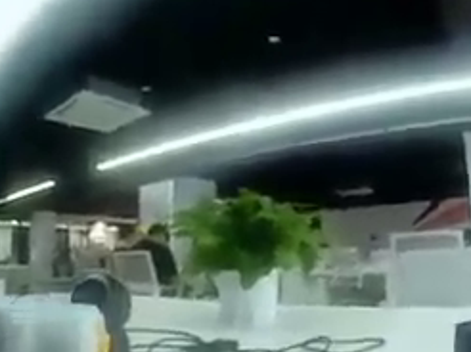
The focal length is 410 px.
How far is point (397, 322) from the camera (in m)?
0.904
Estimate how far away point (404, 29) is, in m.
2.839
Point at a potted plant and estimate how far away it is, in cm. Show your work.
Pixel: (247, 238)
Endpoints: (201, 274), (321, 234)
Size in pixels = sqrt((321 - 201)^2 + (274 - 234)^2) = 126 px
Actual size: about 28.1 cm
Depth = focal length * actual size / size in pixels = 410 * 28.1 / 126 = 91.4 cm
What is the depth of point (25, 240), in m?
4.429
